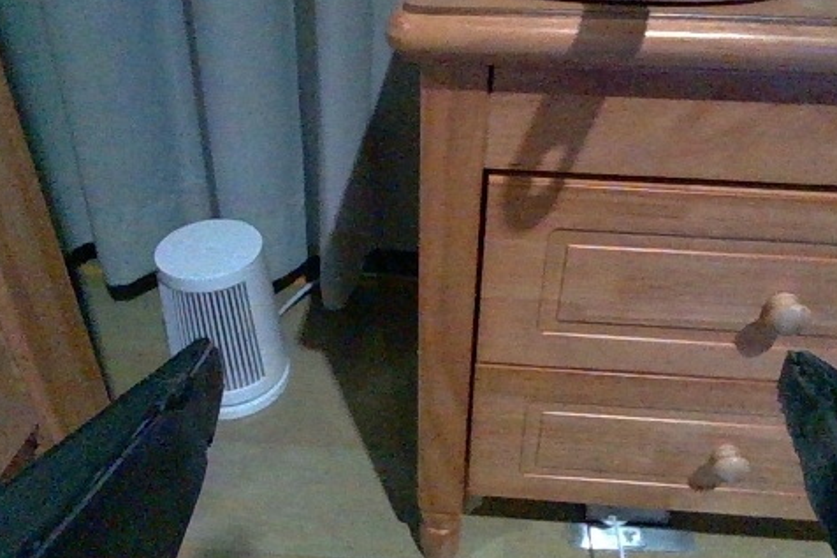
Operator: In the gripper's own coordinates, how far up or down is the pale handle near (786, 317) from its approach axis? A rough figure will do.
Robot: Down: 0.19 m.
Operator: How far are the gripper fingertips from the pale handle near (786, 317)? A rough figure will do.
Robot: 0.38 m.
